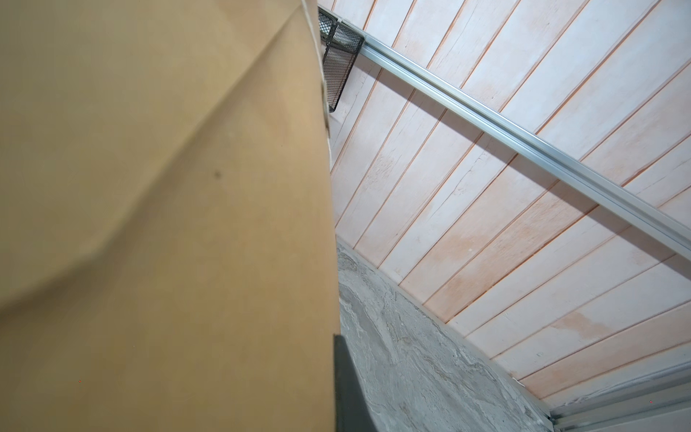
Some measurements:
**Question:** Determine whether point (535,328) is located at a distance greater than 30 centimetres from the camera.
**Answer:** yes

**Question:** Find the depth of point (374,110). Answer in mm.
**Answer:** 523 millimetres

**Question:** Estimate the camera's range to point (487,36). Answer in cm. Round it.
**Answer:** 41 centimetres

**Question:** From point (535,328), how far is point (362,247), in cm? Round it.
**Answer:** 39 centimetres

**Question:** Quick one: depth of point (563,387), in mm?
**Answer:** 539 millimetres

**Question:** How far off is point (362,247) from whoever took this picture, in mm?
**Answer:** 656 millimetres

